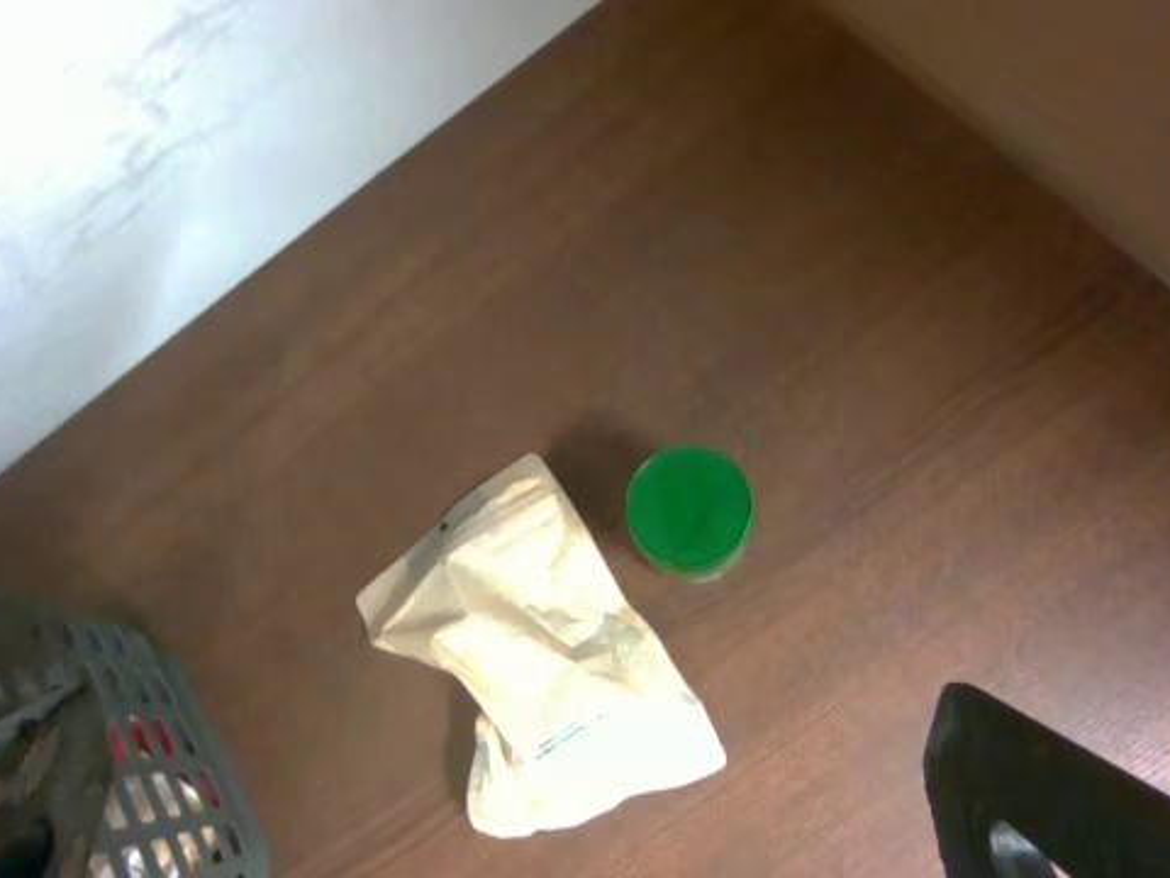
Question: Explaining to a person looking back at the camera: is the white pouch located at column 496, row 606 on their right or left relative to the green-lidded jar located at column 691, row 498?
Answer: right

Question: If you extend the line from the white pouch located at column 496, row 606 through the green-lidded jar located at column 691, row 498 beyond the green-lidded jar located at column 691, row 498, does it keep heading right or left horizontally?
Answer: right

